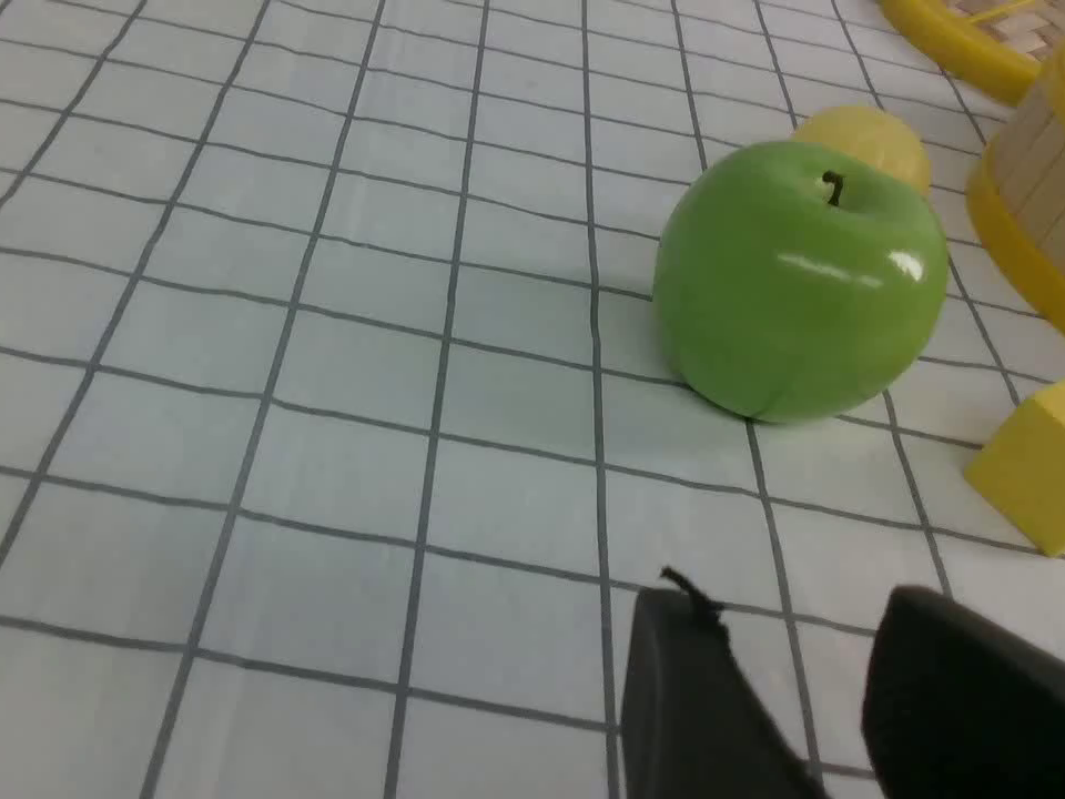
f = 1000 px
[INFO] breadth of the green apple at [802, 251]: 0.075 m
[INFO] the yellow cube at [1034, 473] / the green apple at [802, 251] distance: 0.097 m
